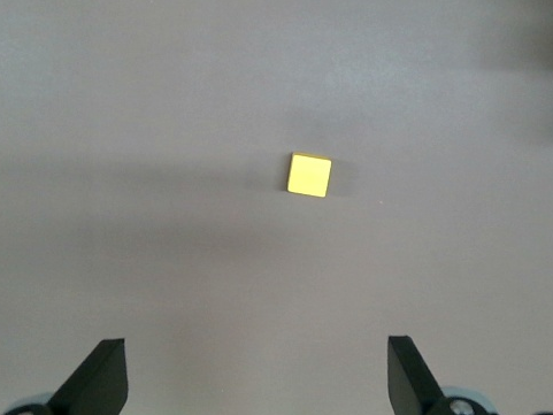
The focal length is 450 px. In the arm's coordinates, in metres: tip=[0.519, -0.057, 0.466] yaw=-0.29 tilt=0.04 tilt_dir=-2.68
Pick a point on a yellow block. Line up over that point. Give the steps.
Yellow block: pixel (308, 176)
Going straight down, the gripper lands at: (286, 177)
Offset right in the image ≈ 0.030 m
Offset up in the image ≈ 0.008 m
Image right, in the arm's axes = (cos(yaw), sin(yaw)) = (cos(-0.29), sin(-0.29)) = (0.958, -0.286)
Image up, in the arm's axes = (-sin(yaw), cos(yaw)) = (0.286, 0.958)
Move = offset right * image right + offset up * image up = 0.030 * (0.958, -0.286) + 0.008 * (0.286, 0.958) = (0.031, -0.001) m
New position = tip + move = (0.519, -0.057) + (0.031, -0.001) = (0.550, -0.058) m
Length of the move = sqrt(0.031^2 + (-0.001)^2) = 0.031 m
Lined up to begin with (within 0.02 m)? 0.031 >= 0.02, so no
